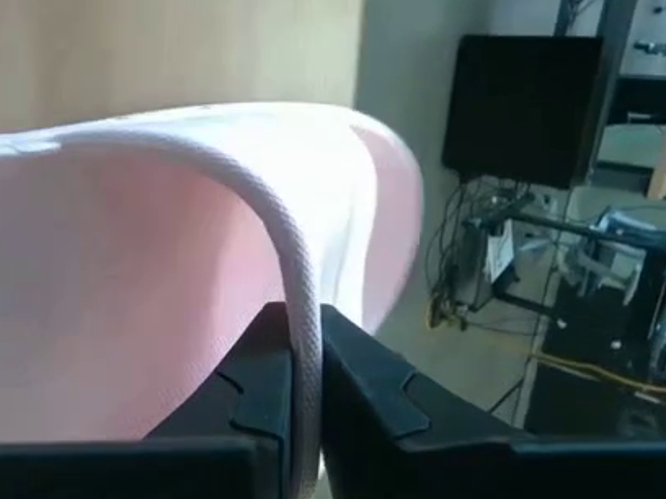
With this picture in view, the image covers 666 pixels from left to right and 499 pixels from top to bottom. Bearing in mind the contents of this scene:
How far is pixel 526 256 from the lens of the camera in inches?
140.45

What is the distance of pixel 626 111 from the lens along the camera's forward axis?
315.0 cm

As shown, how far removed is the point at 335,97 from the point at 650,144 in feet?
10.58

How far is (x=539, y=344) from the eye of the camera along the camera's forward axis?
11.688 ft

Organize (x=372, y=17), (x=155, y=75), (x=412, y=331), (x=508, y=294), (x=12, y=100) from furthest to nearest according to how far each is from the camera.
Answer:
(x=508, y=294) → (x=412, y=331) → (x=372, y=17) → (x=155, y=75) → (x=12, y=100)

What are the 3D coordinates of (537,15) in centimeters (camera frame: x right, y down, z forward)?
(111.2, -129.0, 304.6)

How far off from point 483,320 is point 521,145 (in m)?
1.30

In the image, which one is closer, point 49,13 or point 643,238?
point 49,13

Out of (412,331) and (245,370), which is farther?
(412,331)

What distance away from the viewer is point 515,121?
2.35 metres

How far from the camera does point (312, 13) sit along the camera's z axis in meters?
0.16

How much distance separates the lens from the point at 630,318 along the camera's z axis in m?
2.96

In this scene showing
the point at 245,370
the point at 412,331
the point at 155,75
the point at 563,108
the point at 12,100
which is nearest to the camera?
the point at 245,370

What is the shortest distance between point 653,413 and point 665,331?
1.23m

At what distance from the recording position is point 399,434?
63mm

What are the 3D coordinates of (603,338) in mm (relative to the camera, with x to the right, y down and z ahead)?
(1371, 456, 2933)

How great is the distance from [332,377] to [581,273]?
150.48 inches

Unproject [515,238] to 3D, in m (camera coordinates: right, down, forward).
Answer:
(1.047, -0.064, 3.267)

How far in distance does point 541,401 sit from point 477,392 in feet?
2.26

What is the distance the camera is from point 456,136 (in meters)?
2.51

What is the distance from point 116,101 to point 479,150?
8.138 ft

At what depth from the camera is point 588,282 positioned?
355.6cm

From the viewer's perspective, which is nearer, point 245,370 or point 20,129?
point 245,370
